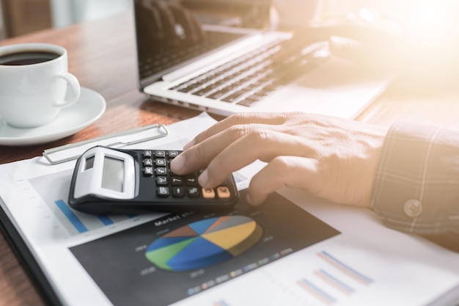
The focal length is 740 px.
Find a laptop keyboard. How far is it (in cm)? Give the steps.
Location: (254, 75)
Edge pixels: (170, 88), (327, 53)
Size in pixels = sqrt((327 - 170)**2 + (88 - 53)**2) = 161 px
Actual size ~ 19.9 cm
Distance from the camera = focal length * actual size / size in pixels = 740 * 19.9 / 161 = 91.5 cm
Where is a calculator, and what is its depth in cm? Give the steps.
Location: (141, 184)
Edge pixels: (72, 177), (238, 194)
Size in pixels = sqrt((238 - 72)**2 + (194 - 177)**2) = 167 px
Actual size ~ 13.6 cm
Distance from the camera = focal length * actual size / size in pixels = 740 * 13.6 / 167 = 60.3 cm
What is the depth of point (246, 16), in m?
1.180
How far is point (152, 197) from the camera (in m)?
0.591
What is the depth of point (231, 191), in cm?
60.9
